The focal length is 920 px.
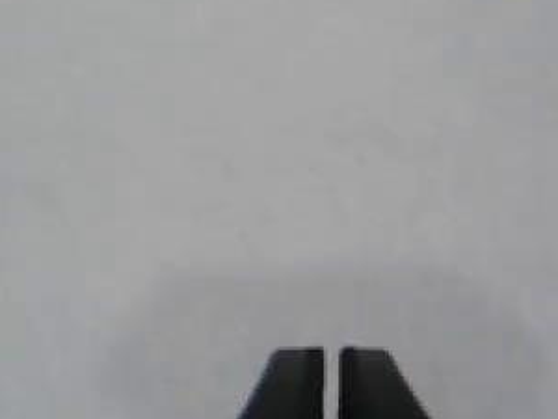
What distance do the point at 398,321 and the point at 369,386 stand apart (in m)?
0.167

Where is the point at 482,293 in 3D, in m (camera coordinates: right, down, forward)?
(0.062, 0.025, 0.277)

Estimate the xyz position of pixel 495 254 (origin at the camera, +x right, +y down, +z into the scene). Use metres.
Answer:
(0.069, 0.014, 0.288)

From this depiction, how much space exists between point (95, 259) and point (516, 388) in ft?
0.413

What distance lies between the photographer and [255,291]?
0.270 meters

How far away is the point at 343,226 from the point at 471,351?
5.6 centimetres

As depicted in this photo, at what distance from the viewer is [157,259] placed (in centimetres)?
27.4

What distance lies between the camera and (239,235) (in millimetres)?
283

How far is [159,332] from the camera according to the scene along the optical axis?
0.259 m

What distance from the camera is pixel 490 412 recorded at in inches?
9.91

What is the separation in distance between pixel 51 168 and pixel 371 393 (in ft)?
0.693

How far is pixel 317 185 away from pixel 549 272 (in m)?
0.079

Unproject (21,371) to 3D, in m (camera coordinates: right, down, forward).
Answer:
(-0.067, 0.042, 0.247)

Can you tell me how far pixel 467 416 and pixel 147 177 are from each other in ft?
0.402

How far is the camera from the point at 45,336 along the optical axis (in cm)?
25.5

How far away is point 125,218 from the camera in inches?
11.16

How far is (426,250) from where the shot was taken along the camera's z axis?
286mm

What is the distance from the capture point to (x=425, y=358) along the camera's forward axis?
0.855 feet
